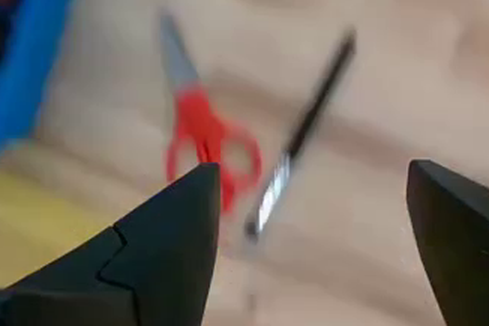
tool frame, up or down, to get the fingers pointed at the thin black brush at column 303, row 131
down

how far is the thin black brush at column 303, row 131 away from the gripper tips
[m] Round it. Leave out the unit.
0.18

